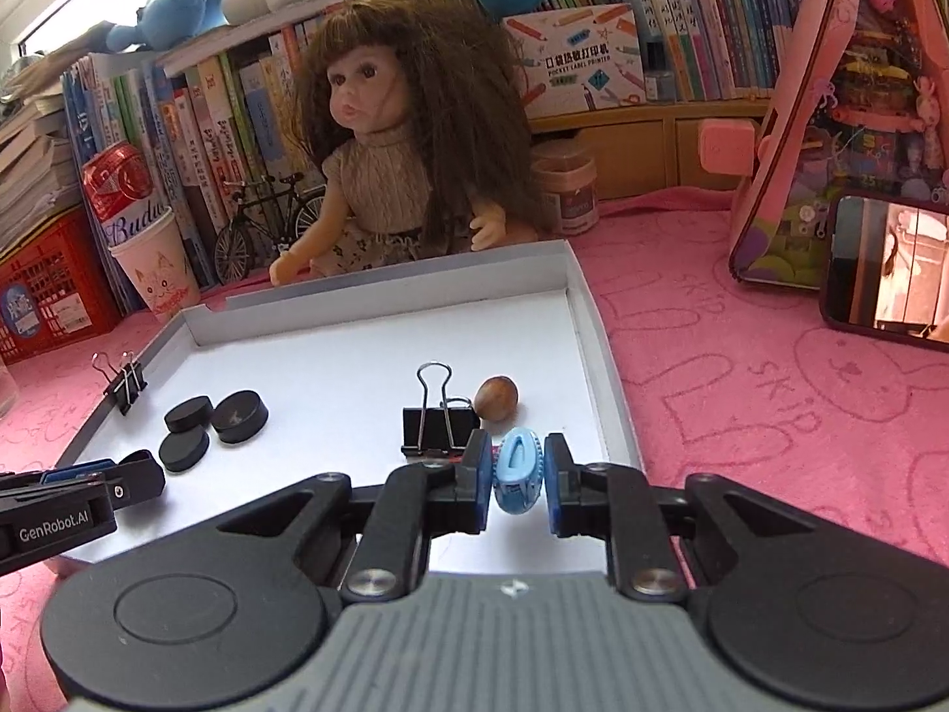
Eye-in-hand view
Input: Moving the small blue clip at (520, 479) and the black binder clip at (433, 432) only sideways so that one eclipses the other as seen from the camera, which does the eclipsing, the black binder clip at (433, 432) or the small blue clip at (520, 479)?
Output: The small blue clip
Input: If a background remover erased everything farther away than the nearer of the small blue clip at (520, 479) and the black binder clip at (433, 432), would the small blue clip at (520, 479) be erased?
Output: No
